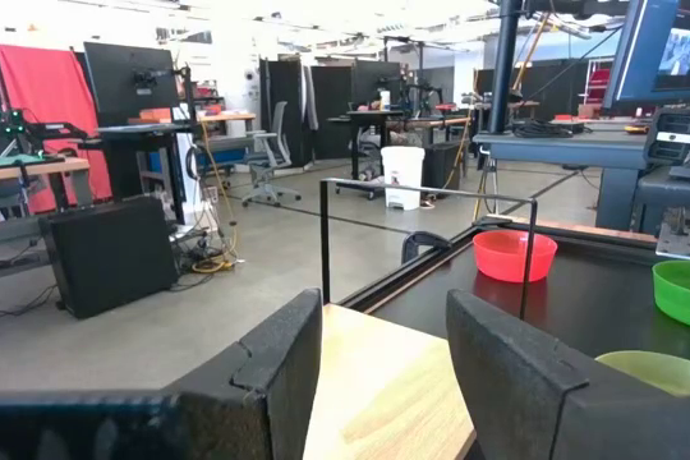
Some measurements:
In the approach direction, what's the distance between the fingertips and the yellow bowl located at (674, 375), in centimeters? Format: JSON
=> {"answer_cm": 18.0}
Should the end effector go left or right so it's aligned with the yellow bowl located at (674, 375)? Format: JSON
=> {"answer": "right"}
